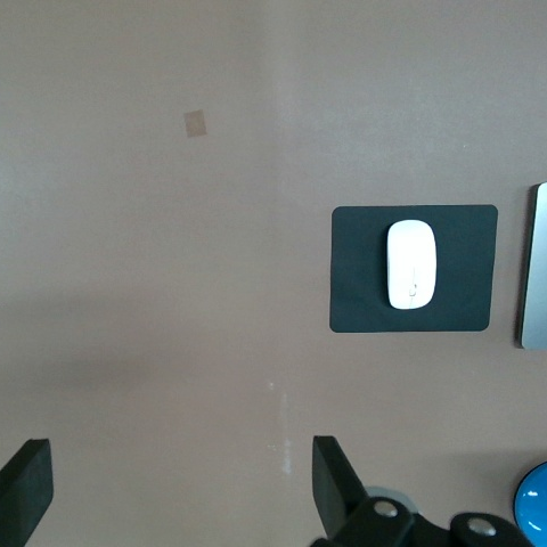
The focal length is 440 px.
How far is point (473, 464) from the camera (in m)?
0.599
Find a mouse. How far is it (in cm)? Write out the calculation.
Location: (410, 264)
Edge pixels: (411, 220), (411, 309)
Span in the image = 309 - 220 = 89 px
Physical span ≈ 11.1 cm
Distance from the camera = focal length * physical span / span in the image = 440 * 11.1 / 89 = 54.9 cm
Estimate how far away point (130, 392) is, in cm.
59.7
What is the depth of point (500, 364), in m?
0.577
